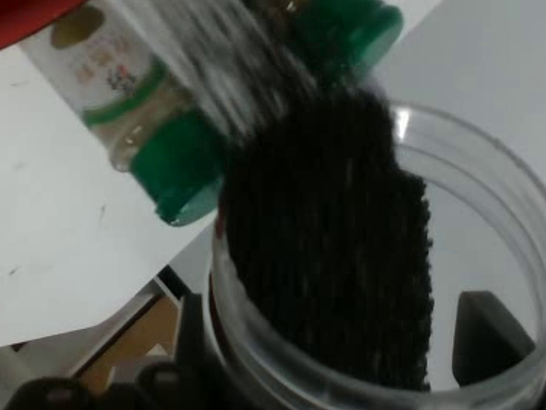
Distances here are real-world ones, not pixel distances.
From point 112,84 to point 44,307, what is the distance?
1.288 feet

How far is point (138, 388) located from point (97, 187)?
1.298 feet

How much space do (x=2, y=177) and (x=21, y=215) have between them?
0.06m

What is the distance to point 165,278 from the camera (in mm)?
981

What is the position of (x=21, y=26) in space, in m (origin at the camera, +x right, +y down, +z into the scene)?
(-0.062, -0.044, 0.213)

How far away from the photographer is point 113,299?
0.78 meters

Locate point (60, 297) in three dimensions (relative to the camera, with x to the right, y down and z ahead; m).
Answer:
(-0.161, 0.070, 0.651)

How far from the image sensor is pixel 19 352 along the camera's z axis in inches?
48.93

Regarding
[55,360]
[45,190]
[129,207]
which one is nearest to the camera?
[45,190]

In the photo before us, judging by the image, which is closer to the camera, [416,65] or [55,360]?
[416,65]

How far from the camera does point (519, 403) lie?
14.1cm

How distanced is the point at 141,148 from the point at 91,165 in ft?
0.71

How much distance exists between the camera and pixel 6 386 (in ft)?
3.92

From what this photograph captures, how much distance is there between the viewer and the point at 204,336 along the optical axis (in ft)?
0.53

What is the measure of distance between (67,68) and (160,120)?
3.7cm

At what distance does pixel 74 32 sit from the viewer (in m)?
0.29

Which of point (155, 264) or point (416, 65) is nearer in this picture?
point (155, 264)

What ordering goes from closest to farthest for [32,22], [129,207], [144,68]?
[32,22]
[144,68]
[129,207]

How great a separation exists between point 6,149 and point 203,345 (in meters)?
0.27

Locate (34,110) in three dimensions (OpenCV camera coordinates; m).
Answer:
(-0.107, -0.042, 0.387)

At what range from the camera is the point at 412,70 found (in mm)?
954

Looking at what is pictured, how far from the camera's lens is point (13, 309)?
0.59 metres
